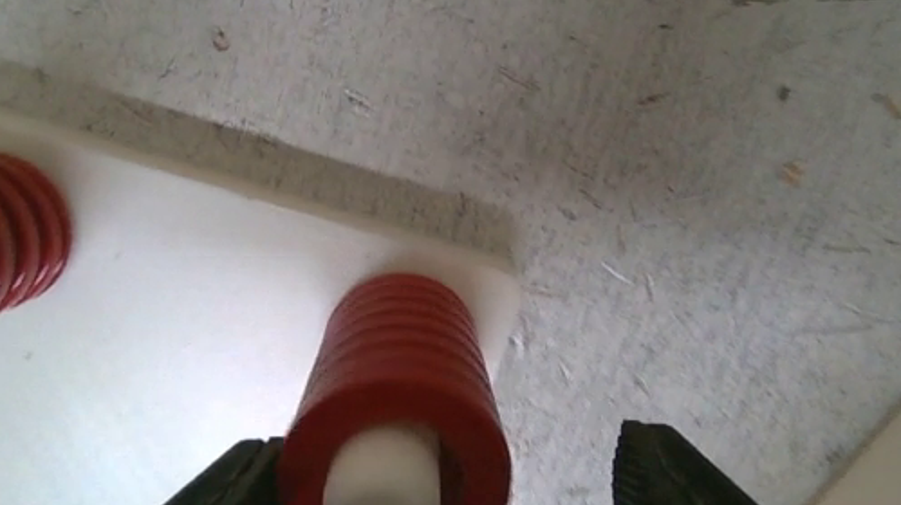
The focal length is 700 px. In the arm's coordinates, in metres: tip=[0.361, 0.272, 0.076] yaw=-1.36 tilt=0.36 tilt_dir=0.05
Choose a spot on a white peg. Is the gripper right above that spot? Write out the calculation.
White peg: at (380, 504)
Spot straight below the gripper: (443, 465)
Offset right in the image ≈ -0.008 m
Offset up in the image ≈ 0.004 m
Image right, in the arm's axes = (cos(yaw), sin(yaw)) = (cos(-1.36), sin(-1.36)) = (0.209, -0.978)
Image up, in the arm's axes = (-sin(yaw), cos(yaw)) = (0.978, 0.209)
Move = offset right × image right + offset up × image up = -0.008 × (0.209, -0.978) + 0.004 × (0.978, 0.209) = (0.002, 0.009) m
Target = tip + move = (0.361, 0.272) + (0.002, 0.009) = (0.363, 0.281) m
Distance to move = √(0.002² + 0.009²) = 0.009 m
Lined up (within 0.02 m)? 0.009 < 0.02, so yes
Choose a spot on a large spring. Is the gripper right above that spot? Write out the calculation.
Large spring: at (401, 372)
Spot straight below the gripper: (443, 465)
Offset right in the image ≈ -0.006 m
Offset up in the image ≈ 0.017 m
Image right, in the arm's axes = (cos(yaw), sin(yaw)) = (cos(-1.36), sin(-1.36)) = (0.209, -0.978)
Image up, in the arm's axes = (-sin(yaw), cos(yaw)) = (0.978, 0.209)
Move = offset right × image right + offset up × image up = -0.006 × (0.209, -0.978) + 0.017 × (0.978, 0.209) = (0.015, 0.009) m
Target = tip + move = (0.361, 0.272) + (0.015, 0.009) = (0.376, 0.281) m
Distance to move = √(0.015² + 0.009²) = 0.017 m
Lined up (within 0.02 m)? 0.017 < 0.02, so yes
